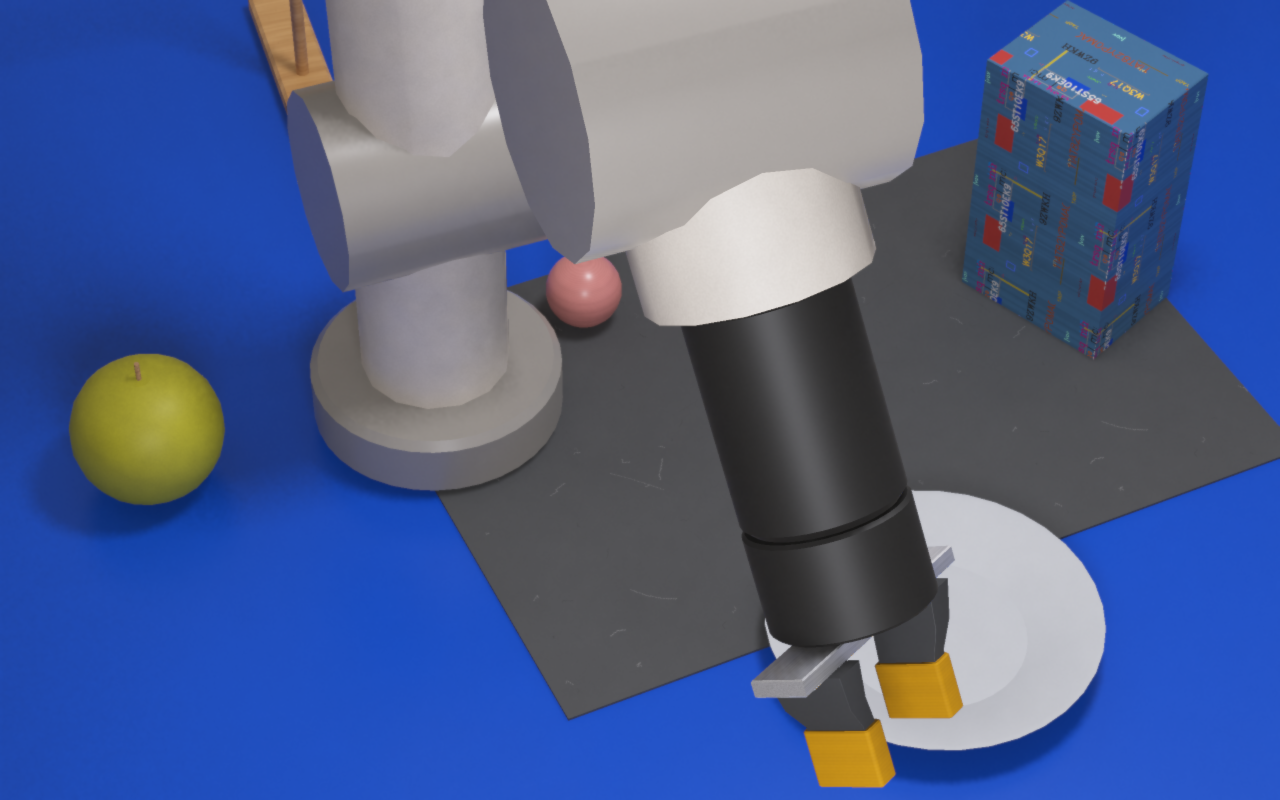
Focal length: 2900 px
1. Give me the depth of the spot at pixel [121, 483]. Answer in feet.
4.6
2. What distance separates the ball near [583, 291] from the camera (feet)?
4.9
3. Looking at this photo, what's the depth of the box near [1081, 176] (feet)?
4.7
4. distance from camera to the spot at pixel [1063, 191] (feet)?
4.8
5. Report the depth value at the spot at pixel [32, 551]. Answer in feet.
4.7
